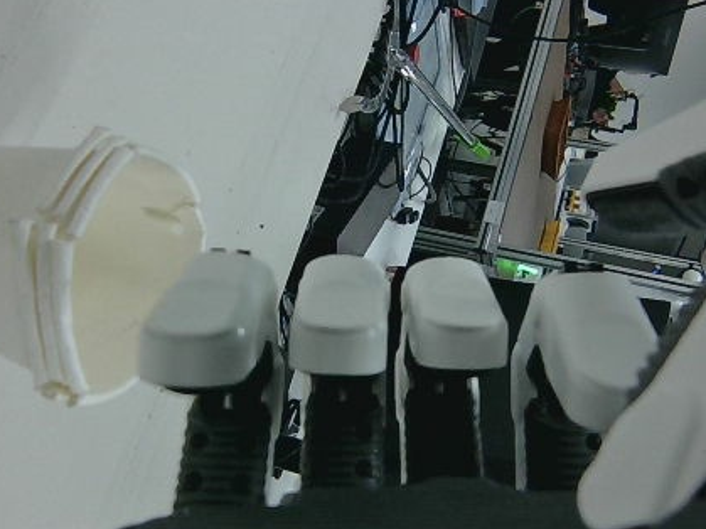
which is nearer, the point at (x=209, y=132) or the point at (x=524, y=341)
Tell me briefly.
Answer:
The point at (x=524, y=341) is nearer.
How far does the camera sit from the point at (x=314, y=184)? Tell me briefly.
Answer:
Maybe 0.703 meters.
From the point at (x=546, y=489), how far is the point at (x=209, y=132)? Tell me briefly.
Answer:
Estimated: 0.415 meters.
Hey, which is nearer the camera, the point at (x=285, y=22) or the point at (x=546, y=489)? Tell me briefly.
Answer:
The point at (x=546, y=489), I think.
Work out how far the point at (x=108, y=496) is from the camera's viewpoint. Tell me briefly.
Answer:
0.481 meters, roughly.
